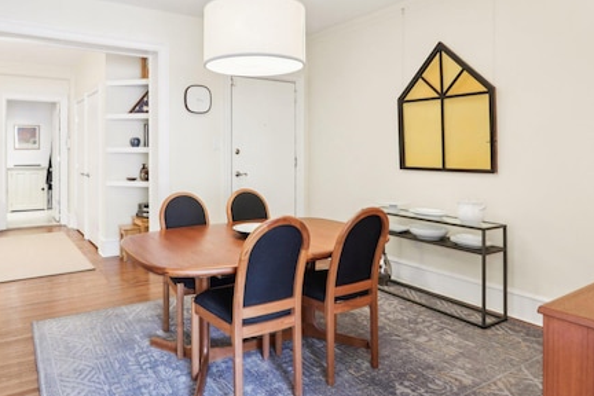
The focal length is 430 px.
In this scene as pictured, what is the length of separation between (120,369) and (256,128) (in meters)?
2.96

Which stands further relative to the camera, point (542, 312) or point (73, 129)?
point (73, 129)

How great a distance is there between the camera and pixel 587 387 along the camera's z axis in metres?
1.25

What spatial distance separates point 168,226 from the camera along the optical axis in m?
2.98

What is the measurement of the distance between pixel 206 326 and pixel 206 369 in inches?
7.9

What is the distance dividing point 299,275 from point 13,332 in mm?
2071

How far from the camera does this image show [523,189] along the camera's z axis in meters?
3.21

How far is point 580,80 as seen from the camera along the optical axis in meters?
2.86

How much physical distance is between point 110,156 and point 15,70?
2.80 m

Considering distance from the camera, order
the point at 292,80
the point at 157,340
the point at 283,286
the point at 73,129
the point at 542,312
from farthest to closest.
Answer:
1. the point at 73,129
2. the point at 292,80
3. the point at 157,340
4. the point at 283,286
5. the point at 542,312

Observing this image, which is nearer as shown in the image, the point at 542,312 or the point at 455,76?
the point at 542,312

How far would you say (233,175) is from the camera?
457 cm

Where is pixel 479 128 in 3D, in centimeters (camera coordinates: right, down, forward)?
(137, -54, 338)

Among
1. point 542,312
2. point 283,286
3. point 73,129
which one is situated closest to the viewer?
point 542,312

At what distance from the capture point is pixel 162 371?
2.34m

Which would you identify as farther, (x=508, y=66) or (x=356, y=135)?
(x=356, y=135)

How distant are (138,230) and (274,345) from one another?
253 cm

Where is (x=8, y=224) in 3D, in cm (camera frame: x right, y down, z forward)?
(-472, 44, 667)

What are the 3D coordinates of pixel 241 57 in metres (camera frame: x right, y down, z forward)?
(-0.31, -0.78, 2.29)

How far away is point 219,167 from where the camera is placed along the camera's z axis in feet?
14.6

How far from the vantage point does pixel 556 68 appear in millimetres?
2959

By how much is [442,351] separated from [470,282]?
1005mm

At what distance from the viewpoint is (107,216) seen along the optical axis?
4.78 meters
